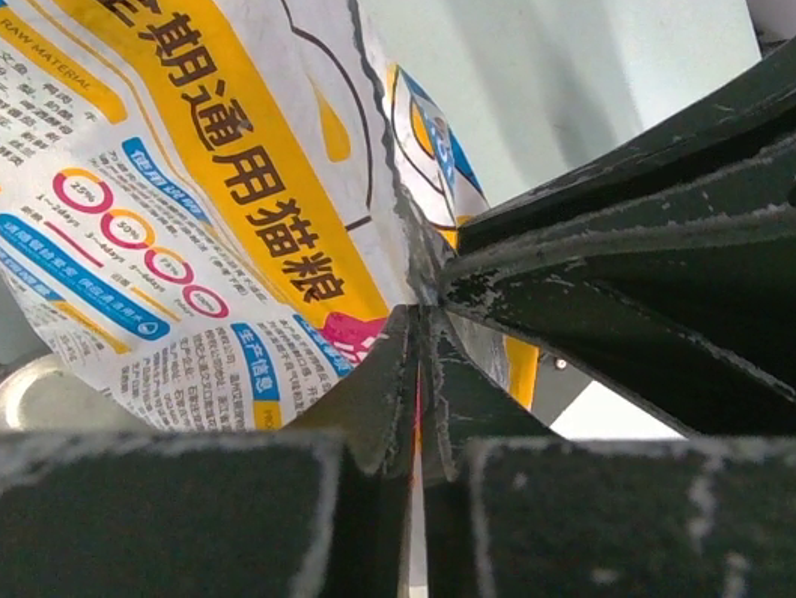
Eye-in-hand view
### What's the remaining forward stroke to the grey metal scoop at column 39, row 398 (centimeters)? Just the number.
7.3

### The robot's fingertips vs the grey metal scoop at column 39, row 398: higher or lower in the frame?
higher

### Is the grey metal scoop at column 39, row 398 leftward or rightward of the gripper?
left

